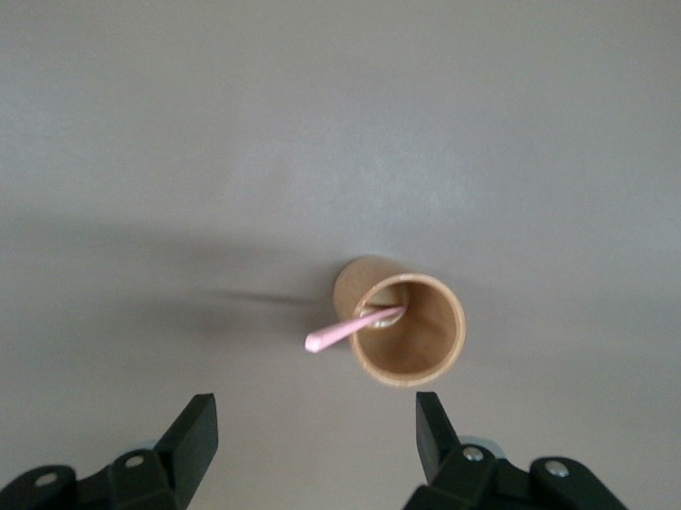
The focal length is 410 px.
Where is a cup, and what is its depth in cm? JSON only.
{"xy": [410, 347], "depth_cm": 33.9}
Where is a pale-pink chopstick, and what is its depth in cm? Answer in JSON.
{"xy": [317, 340], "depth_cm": 21.0}
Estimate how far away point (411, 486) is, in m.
0.426
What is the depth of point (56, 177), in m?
0.353
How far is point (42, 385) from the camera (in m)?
0.374
